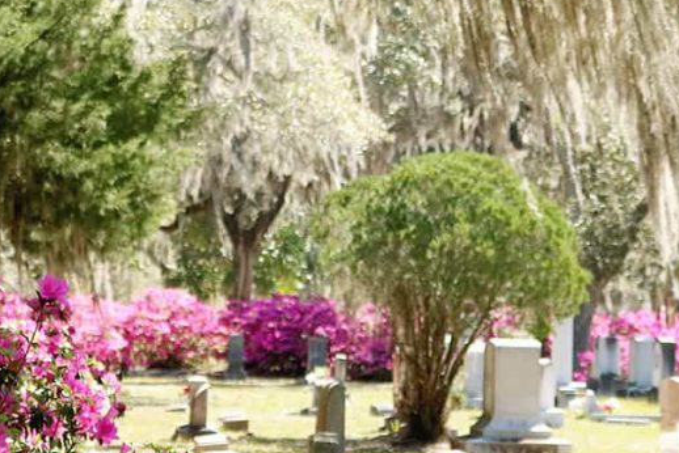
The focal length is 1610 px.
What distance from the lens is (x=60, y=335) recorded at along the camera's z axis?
6950 millimetres

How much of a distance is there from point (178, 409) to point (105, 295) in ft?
9.86

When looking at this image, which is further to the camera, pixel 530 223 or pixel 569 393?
pixel 569 393

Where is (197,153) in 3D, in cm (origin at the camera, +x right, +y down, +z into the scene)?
(-117, -60, 1321)

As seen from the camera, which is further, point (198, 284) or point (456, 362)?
point (198, 284)

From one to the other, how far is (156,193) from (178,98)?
0.73 meters

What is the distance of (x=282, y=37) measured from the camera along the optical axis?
78.1ft

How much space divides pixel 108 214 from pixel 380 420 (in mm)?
9048

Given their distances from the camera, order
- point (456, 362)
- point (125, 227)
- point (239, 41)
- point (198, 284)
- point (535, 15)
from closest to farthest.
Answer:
point (535, 15) → point (125, 227) → point (456, 362) → point (239, 41) → point (198, 284)

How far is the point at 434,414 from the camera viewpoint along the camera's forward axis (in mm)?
16149

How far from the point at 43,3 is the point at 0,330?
16.9 ft

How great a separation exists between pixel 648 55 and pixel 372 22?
2095 millimetres

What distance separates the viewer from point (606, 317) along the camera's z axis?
35372 mm

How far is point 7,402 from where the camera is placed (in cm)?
565

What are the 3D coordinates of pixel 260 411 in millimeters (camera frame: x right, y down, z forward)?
(-1026, 2396, 20993)

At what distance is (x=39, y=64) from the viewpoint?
33.4 ft

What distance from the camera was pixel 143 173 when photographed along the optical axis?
11.1 m

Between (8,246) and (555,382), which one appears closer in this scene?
(8,246)

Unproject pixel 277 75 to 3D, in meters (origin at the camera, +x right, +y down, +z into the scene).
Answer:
(-0.94, -2.30, 24.40)

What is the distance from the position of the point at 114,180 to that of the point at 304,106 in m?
13.7

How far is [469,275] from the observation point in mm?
15911

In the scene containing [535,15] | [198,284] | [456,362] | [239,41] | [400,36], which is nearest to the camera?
[535,15]

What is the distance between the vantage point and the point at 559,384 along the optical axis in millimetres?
22273
